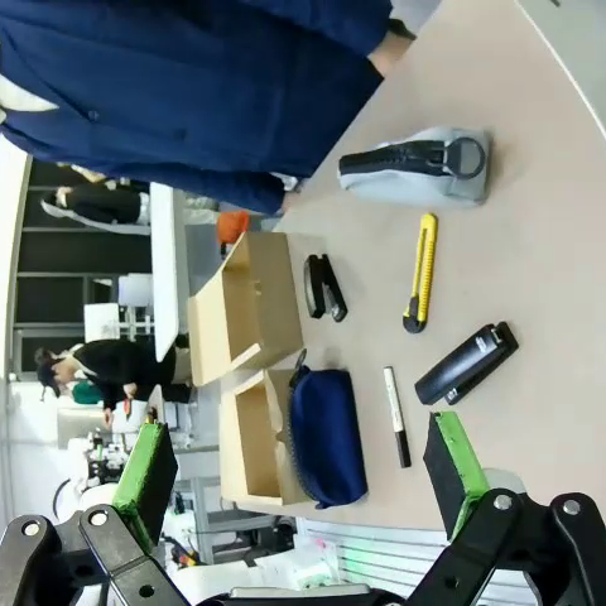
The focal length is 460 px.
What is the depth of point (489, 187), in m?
0.437
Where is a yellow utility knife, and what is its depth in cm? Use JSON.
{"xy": [415, 316], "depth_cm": 54.4}
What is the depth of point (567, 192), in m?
0.346
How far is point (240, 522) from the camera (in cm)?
241.4
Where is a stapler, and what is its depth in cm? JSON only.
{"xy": [463, 369], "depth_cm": 43.0}
